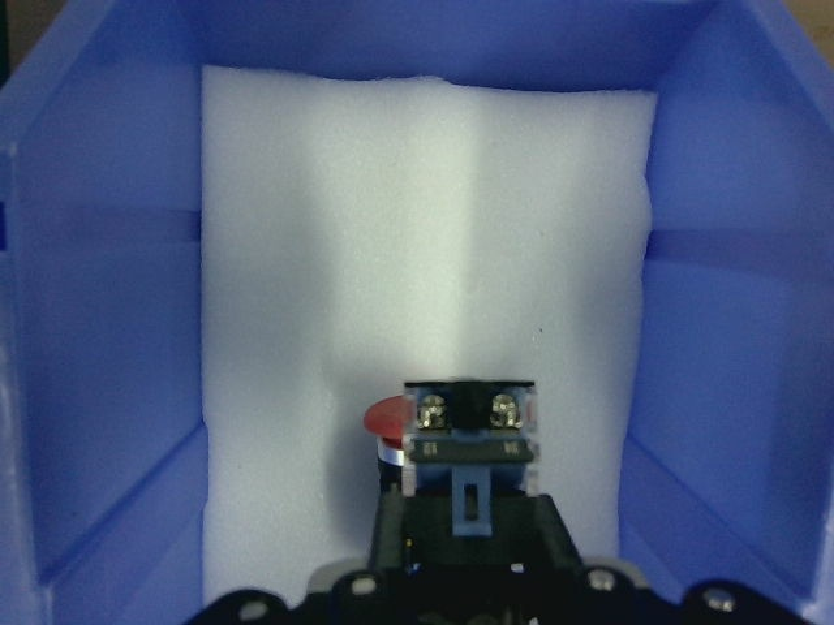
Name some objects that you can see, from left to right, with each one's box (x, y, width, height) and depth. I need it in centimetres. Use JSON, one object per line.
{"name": "blue plastic bin", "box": [0, 0, 834, 625], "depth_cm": 18.8}
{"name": "white foam sheet", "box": [202, 66, 453, 537], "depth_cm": 24.3}

